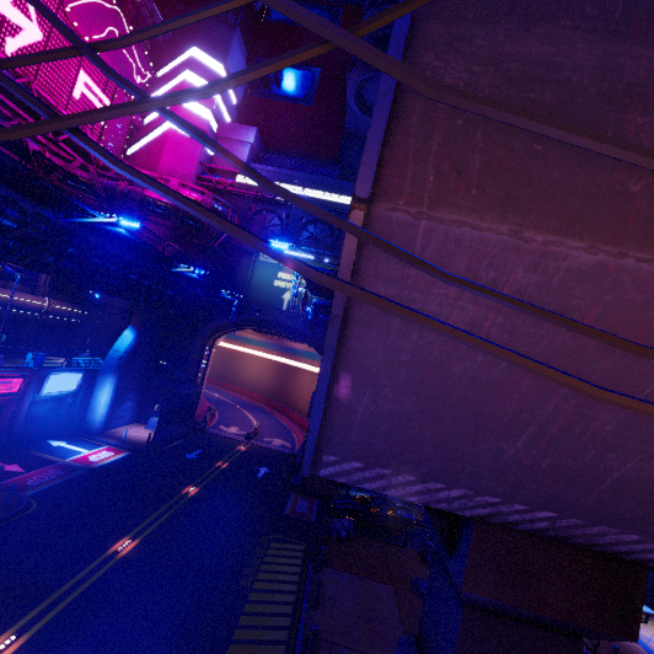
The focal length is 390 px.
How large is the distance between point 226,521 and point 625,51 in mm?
23161

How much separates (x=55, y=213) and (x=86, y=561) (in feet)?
43.5

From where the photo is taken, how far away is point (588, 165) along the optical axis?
3.64m

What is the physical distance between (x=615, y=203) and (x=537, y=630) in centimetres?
699

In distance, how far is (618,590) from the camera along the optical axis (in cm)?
643

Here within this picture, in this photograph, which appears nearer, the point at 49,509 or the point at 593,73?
the point at 593,73

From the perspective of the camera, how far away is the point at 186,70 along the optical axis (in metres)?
37.6

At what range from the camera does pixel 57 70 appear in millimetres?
25201

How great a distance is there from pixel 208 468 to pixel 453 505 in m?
25.5

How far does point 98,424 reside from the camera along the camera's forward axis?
95.1 ft

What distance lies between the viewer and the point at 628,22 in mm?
3754

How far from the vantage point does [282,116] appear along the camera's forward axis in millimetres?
47538

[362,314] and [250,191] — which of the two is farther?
[250,191]

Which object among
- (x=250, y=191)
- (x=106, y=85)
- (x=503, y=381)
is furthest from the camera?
(x=250, y=191)

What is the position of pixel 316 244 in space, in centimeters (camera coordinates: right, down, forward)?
(-110, -828, 3893)

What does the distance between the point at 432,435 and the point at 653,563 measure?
4.32 m

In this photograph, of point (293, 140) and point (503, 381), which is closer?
point (503, 381)

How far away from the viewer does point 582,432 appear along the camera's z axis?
4948mm

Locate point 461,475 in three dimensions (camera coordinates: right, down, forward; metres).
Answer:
(1.98, 2.19, 5.96)

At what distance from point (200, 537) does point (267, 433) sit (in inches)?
1049

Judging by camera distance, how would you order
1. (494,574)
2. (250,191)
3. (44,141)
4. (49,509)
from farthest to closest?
(250,191) > (44,141) > (49,509) > (494,574)

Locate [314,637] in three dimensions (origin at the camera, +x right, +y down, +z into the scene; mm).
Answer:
(-434, 9807, 12633)

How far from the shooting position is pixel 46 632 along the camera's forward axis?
1131 centimetres
